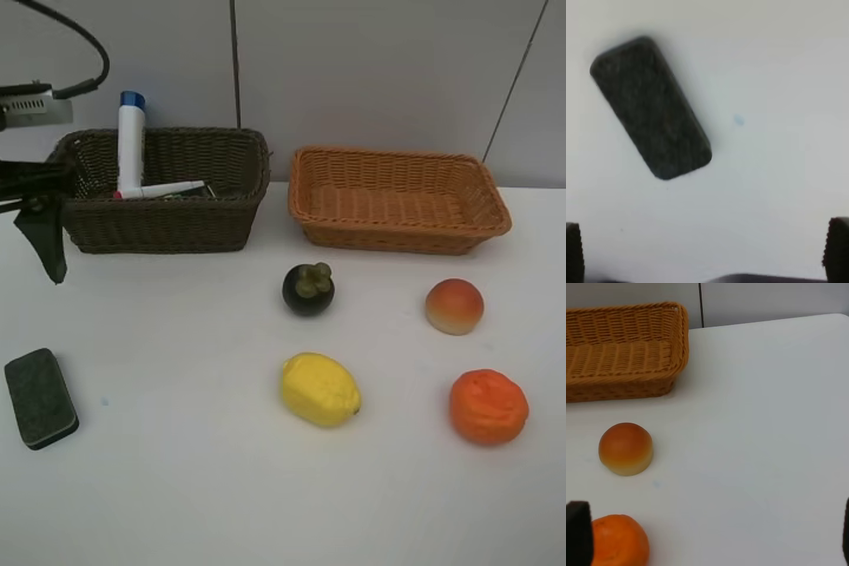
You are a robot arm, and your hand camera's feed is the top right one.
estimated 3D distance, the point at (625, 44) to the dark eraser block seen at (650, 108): 4.9 centimeters
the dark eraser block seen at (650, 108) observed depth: 26.9 centimeters
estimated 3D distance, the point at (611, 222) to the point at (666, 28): 18.1 centimeters
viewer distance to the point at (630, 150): 30.1 centimeters
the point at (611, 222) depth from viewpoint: 33.0 centimeters
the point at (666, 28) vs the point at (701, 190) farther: The point at (701, 190)
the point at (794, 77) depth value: 28.7 centimeters
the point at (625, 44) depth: 25.6 centimeters
